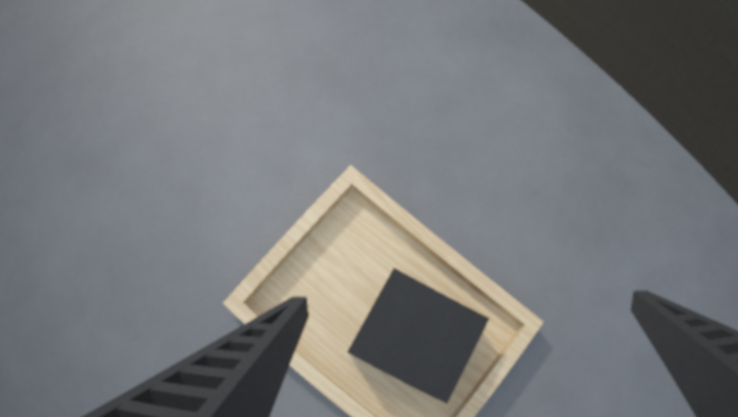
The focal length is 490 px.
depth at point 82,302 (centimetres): 24
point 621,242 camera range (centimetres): 26
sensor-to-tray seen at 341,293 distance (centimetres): 25
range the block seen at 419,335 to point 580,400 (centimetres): 10
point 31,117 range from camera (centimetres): 27
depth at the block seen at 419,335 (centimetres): 22
